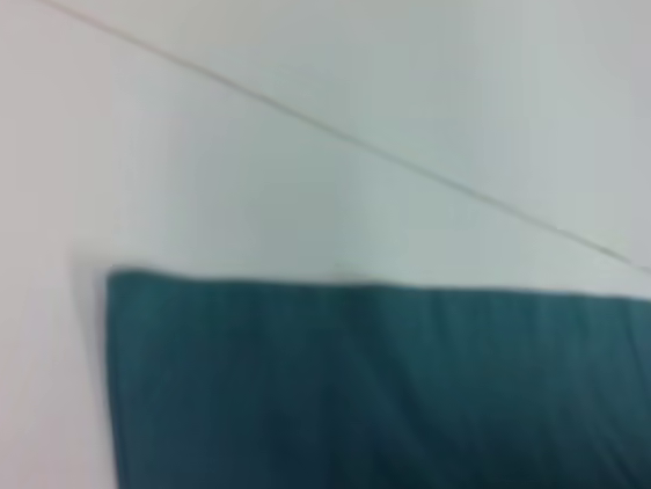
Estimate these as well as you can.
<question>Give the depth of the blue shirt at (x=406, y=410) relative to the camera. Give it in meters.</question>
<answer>Around 0.318 m</answer>
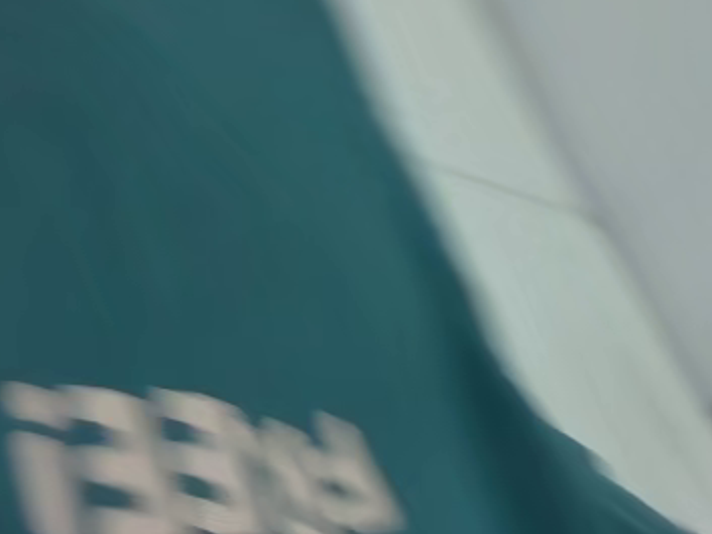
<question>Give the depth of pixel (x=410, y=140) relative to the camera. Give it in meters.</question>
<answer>Around 0.695 m</answer>
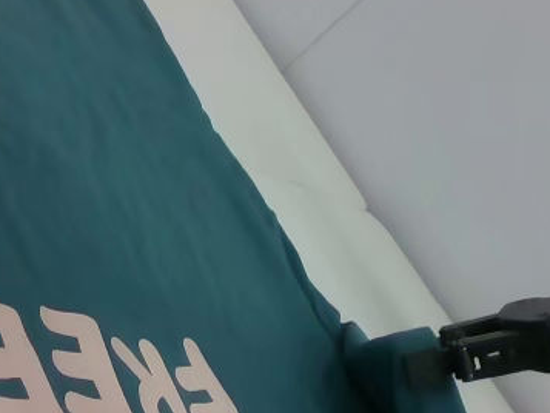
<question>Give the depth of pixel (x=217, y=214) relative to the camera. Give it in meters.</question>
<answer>Around 0.565 m</answer>
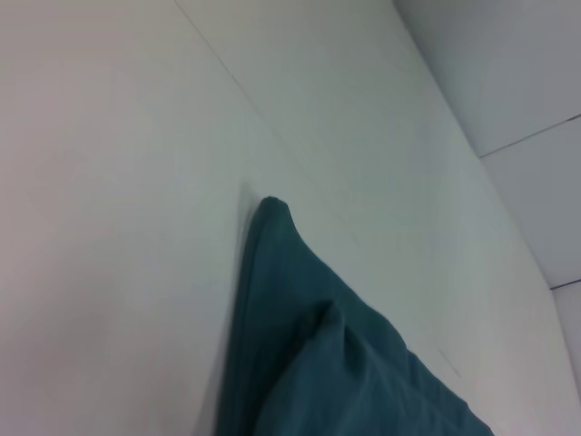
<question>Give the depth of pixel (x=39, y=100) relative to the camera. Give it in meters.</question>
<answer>Around 0.197 m</answer>
